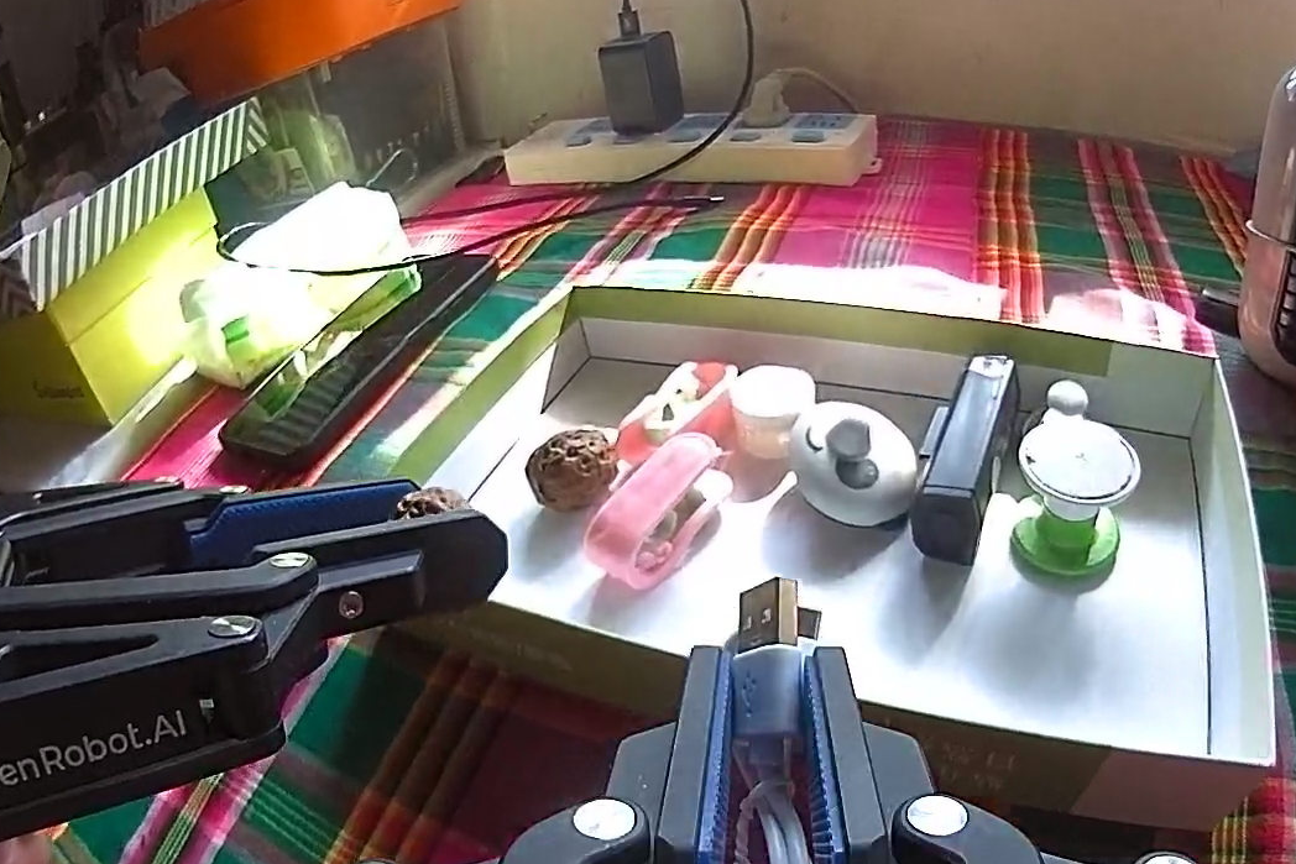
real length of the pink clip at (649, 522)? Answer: Around 4.8 cm.
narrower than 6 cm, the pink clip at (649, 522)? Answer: Yep.
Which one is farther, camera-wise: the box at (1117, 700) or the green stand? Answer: The green stand.
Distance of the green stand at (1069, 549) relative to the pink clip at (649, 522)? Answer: Around 11.8 cm.
